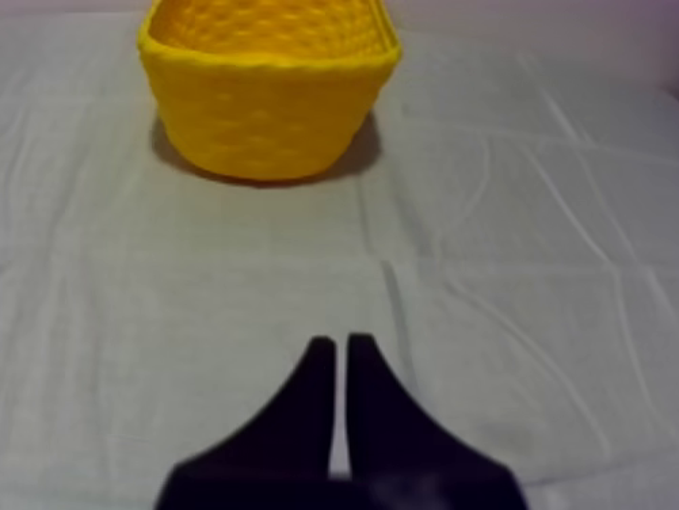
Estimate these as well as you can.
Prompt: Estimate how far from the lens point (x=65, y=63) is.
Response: 46 cm

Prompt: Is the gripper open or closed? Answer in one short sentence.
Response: The gripper is nearly closed, with just a thin gap between its fingers.

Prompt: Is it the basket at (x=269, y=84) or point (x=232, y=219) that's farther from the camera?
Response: Point (x=232, y=219)

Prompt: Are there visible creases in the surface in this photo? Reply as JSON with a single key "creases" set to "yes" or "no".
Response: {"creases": "yes"}

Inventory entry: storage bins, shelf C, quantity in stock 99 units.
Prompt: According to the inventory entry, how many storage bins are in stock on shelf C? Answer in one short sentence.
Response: There are 99 units in stock.

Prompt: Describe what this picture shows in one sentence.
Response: A yellow woven-textured basket sits on a creased, pale cloth, with the dark fingers of a gripper pointing toward it from the bottom of the view.

